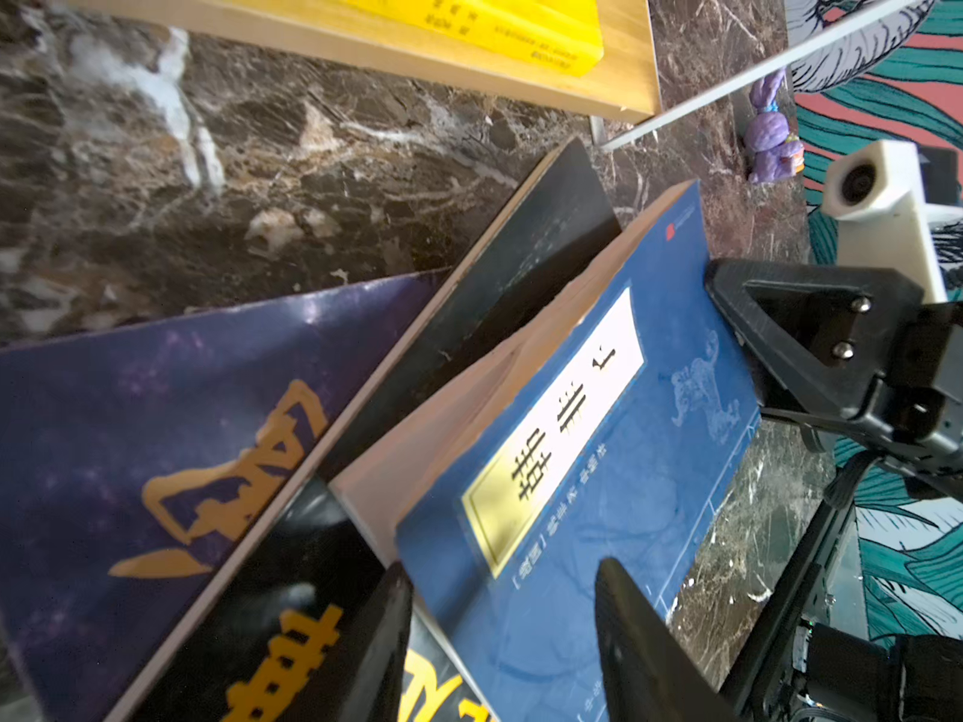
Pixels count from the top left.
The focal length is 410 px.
If tape were laid horizontally from the left edge of the picture, which would it reach using less tape, the blue book at (x=120, y=444) or the yellow-spined book at (x=545, y=33)?
the blue book
Scanning this photo from top to bottom, which of the yellow-spined book at (x=545, y=33) or the blue book at (x=120, y=444) do you reach last?
the blue book
Going sideways from the left border of the picture to the yellow-spined book at (x=545, y=33), would the path cross the blue book at (x=120, y=444)'s horizontal position?
yes
If you pan a magnifier upward starting at the photo's bottom edge, which of the yellow-spined book at (x=545, y=33) or the blue book at (x=120, y=444) does it pass over first?
the blue book
